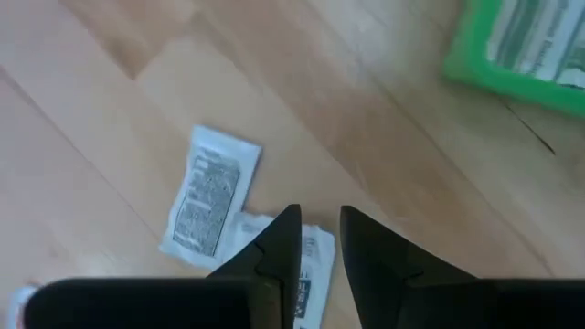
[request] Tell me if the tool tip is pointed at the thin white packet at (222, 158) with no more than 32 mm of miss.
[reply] no
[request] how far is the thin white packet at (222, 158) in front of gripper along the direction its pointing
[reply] The thin white packet at (222, 158): 3.3 cm.
